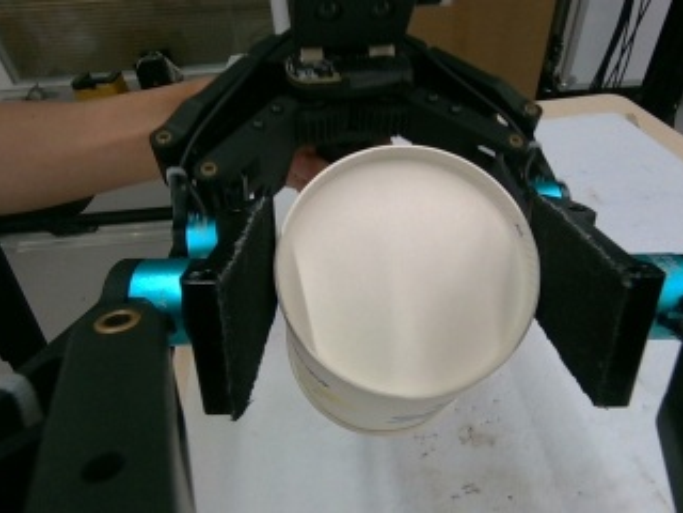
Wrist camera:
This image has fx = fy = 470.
viewer distance to point 605,308 (centimetres) = 7
camera range to point 451,216 (centimetres) = 10
measured depth of point 48,246 (centimetres) = 154
3D dist point 120,296 to point 451,216 (centimetres) = 6
line length point 116,73 to point 48,246 (centimetres) = 132
depth reading for point 116,73 (centimetres) = 246
point 120,296 distance from lens (centimetres) = 8
point 351,467 depth value (centimetres) = 27
